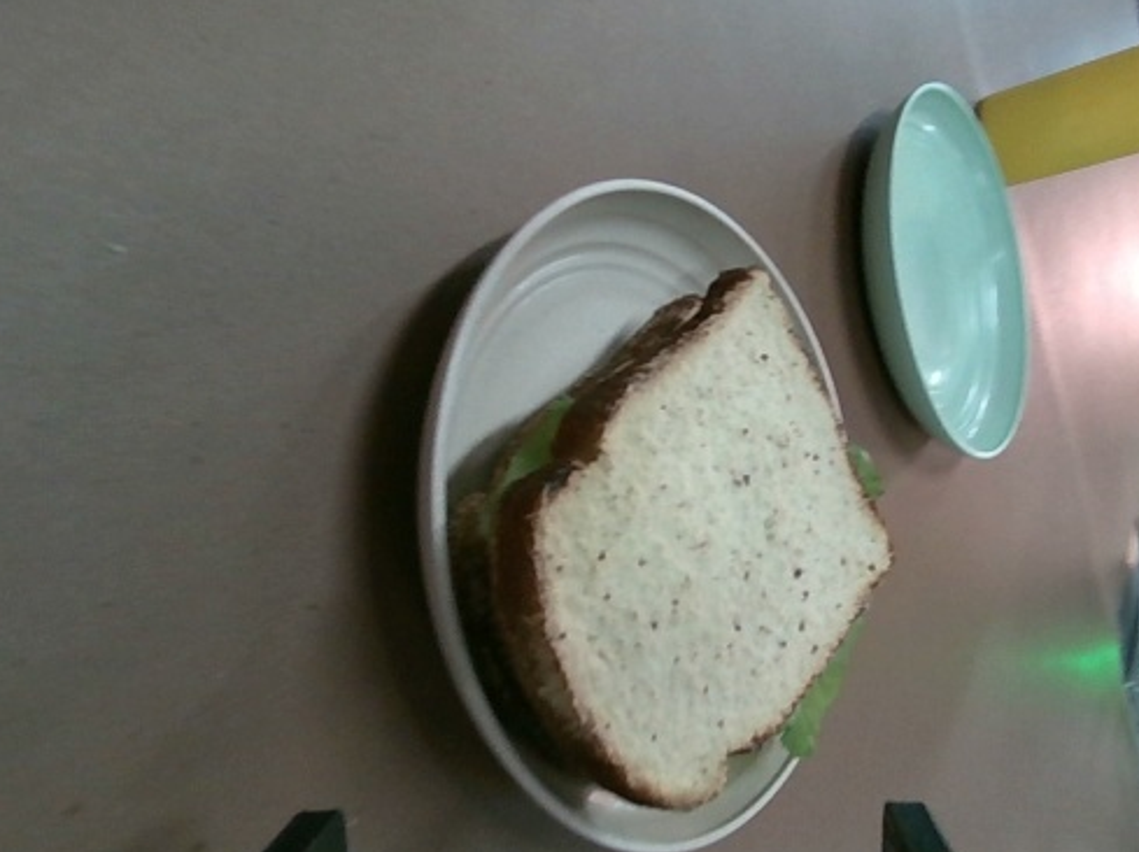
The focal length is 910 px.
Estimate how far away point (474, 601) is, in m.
0.22
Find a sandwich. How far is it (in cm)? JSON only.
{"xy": [674, 550], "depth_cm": 24.0}
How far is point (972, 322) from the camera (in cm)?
55.6
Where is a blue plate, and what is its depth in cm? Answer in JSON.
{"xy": [946, 301], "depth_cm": 53.0}
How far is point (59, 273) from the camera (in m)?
0.17
